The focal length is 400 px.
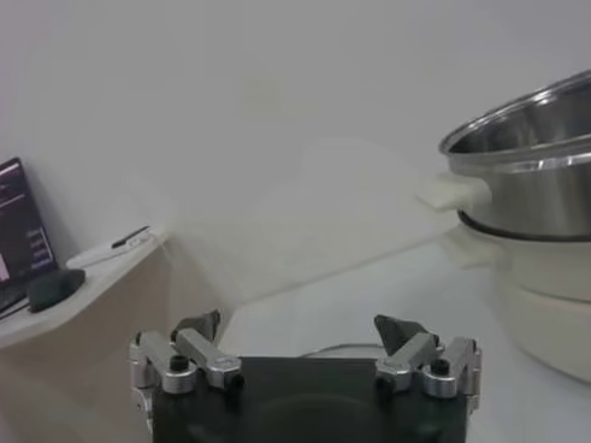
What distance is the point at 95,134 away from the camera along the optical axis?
0.778 m

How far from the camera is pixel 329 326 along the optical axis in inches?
23.81

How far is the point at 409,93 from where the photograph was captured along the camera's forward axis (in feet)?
2.267

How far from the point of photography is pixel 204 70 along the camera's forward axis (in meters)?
0.725

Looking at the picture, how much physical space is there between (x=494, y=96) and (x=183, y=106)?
548 mm

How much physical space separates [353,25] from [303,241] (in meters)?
0.389

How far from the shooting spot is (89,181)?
2.633 ft

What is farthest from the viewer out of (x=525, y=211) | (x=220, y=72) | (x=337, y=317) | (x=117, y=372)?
(x=117, y=372)

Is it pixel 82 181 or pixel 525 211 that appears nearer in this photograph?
pixel 525 211

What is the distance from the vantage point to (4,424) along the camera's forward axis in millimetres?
968

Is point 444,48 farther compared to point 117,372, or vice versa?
point 117,372

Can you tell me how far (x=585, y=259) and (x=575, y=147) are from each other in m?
0.083

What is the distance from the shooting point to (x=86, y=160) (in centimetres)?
79.3

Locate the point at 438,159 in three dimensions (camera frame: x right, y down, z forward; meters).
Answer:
(0.252, -0.109, 0.710)

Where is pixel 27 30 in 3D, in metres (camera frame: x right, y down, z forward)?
(-0.521, -0.370, 0.751)

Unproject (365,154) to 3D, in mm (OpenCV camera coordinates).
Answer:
(125, -120, 723)

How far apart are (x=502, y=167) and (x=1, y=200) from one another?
36.55 inches

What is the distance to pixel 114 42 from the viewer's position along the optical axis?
2.409 feet

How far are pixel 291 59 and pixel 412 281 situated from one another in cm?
43.0

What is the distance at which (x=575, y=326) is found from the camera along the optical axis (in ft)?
1.054

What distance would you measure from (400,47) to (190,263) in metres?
0.562

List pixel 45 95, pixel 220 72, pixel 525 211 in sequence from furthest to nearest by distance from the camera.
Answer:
1. pixel 45 95
2. pixel 220 72
3. pixel 525 211

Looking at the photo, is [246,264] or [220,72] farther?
[246,264]
